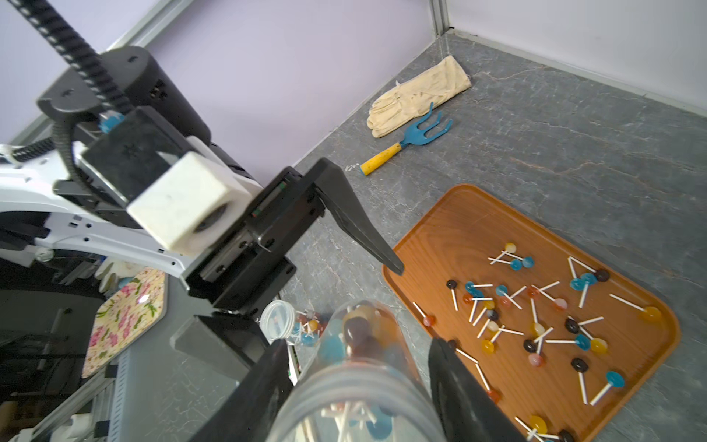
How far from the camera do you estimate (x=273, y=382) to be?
7.9 cm

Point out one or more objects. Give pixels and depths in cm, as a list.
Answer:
- cream fabric glove (421, 95): 59.6 cm
- wood grain (458, 213): 43.4 cm
- yellow handle (382, 158): 55.7 cm
- tray (536, 317): 32.3 cm

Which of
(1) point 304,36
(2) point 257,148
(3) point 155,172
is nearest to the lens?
(3) point 155,172

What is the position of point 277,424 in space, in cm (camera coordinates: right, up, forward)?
(-2.3, -5.7, 7.2)

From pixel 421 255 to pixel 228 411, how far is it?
39.9cm

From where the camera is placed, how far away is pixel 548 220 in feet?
1.223

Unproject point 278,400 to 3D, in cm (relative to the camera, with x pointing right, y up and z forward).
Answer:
(-2.6, -5.9, 8.5)

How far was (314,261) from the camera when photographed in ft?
1.740

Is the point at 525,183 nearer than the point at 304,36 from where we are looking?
Yes

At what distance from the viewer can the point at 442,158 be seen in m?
0.504

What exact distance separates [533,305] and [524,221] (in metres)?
0.117

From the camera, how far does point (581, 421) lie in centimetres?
27.2

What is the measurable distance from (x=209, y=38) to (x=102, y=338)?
2.732ft

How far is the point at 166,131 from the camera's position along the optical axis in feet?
0.299

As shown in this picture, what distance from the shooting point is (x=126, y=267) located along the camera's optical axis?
0.775 meters

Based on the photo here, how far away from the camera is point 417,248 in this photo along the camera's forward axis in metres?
0.439

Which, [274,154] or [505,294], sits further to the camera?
[274,154]

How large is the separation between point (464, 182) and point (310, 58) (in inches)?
18.25
